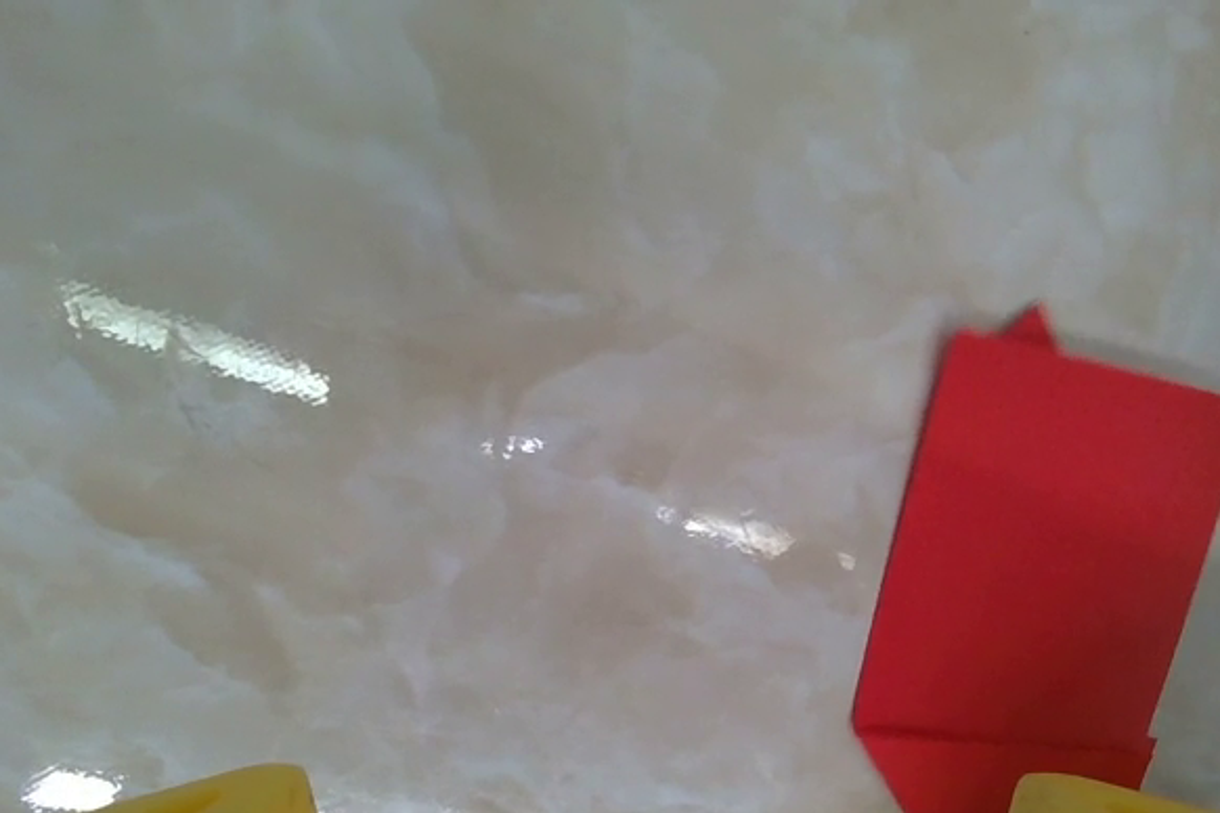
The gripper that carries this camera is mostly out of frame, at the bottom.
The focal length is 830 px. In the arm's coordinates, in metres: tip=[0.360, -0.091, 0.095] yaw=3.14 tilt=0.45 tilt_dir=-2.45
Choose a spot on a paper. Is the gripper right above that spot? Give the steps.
Paper: pixel (1049, 545)
Going straight down, the gripper lands at: (524, 610)
Gap right in the image ≈ 0.130 m
Gap up in the image ≈ 0.006 m
Image right, in the arm's axes = (cos(yaw), sin(yaw)) = (cos(3.14), sin(3.14)) = (-1.000, 0.002)
Image up, in the arm's axes = (-sin(yaw), cos(yaw)) = (-0.002, -1.000)
Move = gap right × image right + gap up × image up = 0.130 × (-1.000, 0.002) + 0.006 × (-0.002, -1.000) = (-0.130, -0.006) m
Goal = tip + move = (0.360, -0.091) + (-0.130, -0.006) = (0.230, -0.097) m
Distance to move = √((-0.130)² + (-0.006)²) = 0.130 m
Lined up (within 0.02 m)? 0.130 ≥ 0.02, so no
